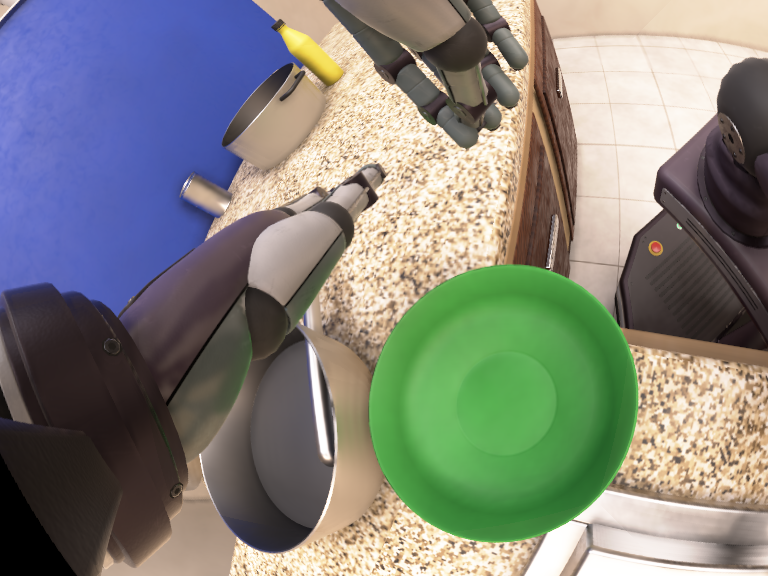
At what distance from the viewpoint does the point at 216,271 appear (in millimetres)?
73

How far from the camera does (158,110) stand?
1.968 ft

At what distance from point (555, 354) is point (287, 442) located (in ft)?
1.054

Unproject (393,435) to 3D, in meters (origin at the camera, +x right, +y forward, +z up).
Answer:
(0.008, 0.241, -0.122)

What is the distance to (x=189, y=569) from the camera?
2.746 ft

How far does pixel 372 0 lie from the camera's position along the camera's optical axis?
0.061 metres

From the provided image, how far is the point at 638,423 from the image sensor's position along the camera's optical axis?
165 millimetres

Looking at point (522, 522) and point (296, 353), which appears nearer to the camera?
point (522, 522)

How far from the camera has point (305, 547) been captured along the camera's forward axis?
11.21 inches

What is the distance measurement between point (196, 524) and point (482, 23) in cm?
212.8

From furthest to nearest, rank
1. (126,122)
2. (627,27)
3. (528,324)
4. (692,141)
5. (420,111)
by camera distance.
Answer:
1. (627,27)
2. (126,122)
3. (692,141)
4. (528,324)
5. (420,111)

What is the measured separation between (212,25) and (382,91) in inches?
27.51

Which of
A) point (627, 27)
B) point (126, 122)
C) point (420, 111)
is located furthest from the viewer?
point (627, 27)

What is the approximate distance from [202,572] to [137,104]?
1854mm

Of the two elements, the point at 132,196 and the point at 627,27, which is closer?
the point at 132,196

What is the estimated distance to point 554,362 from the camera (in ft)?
0.701

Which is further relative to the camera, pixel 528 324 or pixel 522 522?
pixel 528 324

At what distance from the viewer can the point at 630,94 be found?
1.032 metres

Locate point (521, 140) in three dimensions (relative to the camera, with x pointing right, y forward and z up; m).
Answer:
(0.173, 0.340, 0.185)

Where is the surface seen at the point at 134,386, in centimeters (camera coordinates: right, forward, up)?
(-4.3, 4.0, -1.7)

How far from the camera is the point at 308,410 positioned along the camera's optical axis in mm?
348

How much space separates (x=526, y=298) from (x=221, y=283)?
0.219 meters

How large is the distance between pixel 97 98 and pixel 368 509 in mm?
1020
